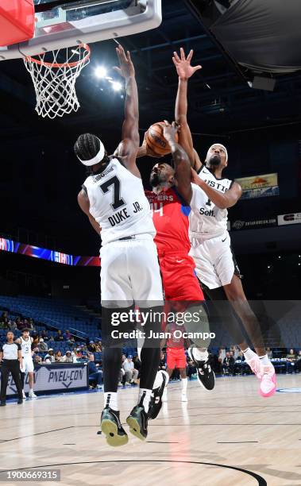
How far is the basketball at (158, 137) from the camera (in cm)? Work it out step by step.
Opposite edges: (152, 124), (159, 157)
Real span ≈ 27.5 cm
Span in the image = √((159 − 152)² + (157 − 124)²) = 34 px
Focal length ≈ 590 px
Distance from the camera = focal length × real span / span in the image = 590 × 27.5 / 34 = 477.2 cm
